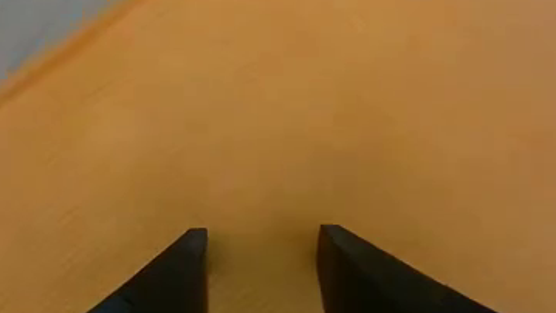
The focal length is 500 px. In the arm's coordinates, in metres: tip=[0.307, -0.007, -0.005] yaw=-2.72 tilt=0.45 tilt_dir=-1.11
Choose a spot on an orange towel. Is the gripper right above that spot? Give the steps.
Orange towel: at (406, 70)
Going straight down, the gripper lands at: (258, 248)
Error right in the image ≈ 0.035 m
Error up in the image ≈ 0.040 m
Image right, in the arm's axes = (cos(yaw), sin(yaw)) = (cos(-2.72), sin(-2.72)) = (-0.912, -0.409)
Image up, in the arm's axes = (-sin(yaw), cos(yaw)) = (0.409, -0.912)
Move = error right × image right + error up × image up = 0.035 × (-0.912, -0.409) + 0.040 × (0.409, -0.912) = (-0.016, -0.051) m
New position = tip + move = (0.307, -0.007) + (-0.016, -0.051) = (0.291, -0.058) m
Distance to move = √((-0.016)² + (-0.051)²) = 0.053 m
Lined up (within 0.02 m)? 0.053 ≥ 0.02, so no
